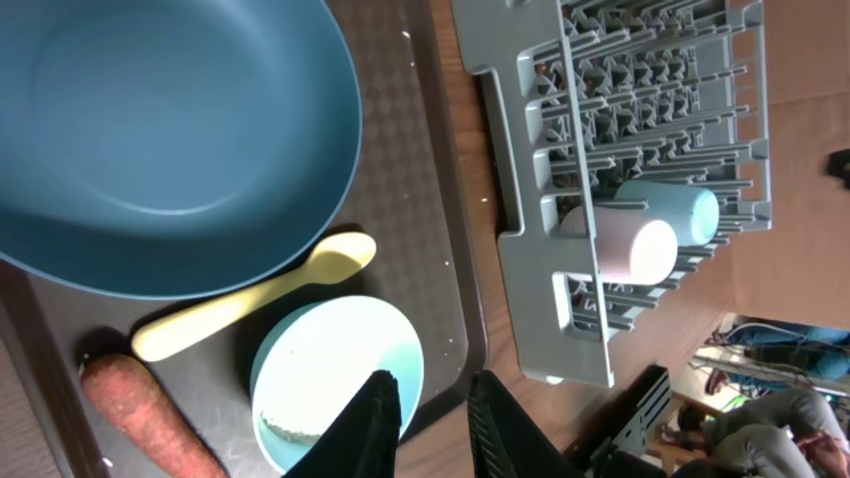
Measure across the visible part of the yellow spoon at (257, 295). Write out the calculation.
Physical size ~ 15.9 cm
Opposite edges: (137, 354), (372, 240)
Size in the image = sqrt((372 - 137)**2 + (354 - 240)**2) = 261 px
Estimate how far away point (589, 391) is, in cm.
54.3
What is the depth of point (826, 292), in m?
0.742
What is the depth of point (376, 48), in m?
0.330
